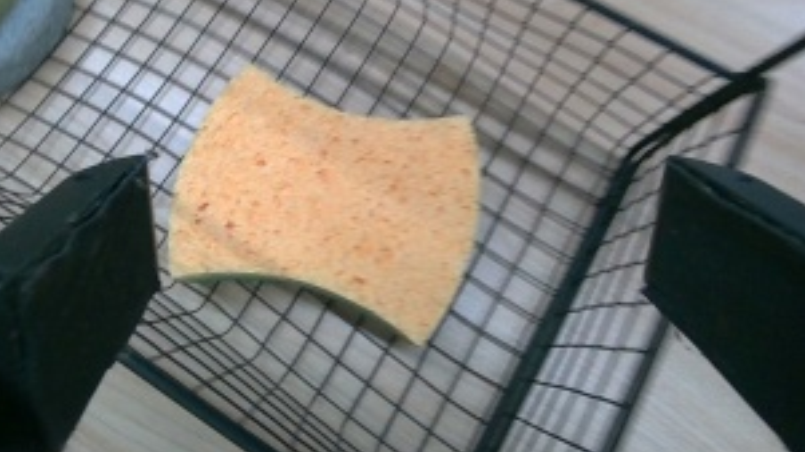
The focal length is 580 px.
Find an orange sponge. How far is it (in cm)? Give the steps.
Position in the image: (335, 196)
Edge pixels: (183, 160), (474, 240)
Apparent size = sqrt((474 - 183)**2 + (240 - 160)**2) = 302 px
Actual size ~ 11.0 cm
Distance = focal length * actual size / apparent size = 580 * 11.0 / 302 = 21.1 cm
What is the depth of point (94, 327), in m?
0.073
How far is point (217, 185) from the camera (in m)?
0.212
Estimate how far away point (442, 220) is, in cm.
20.6
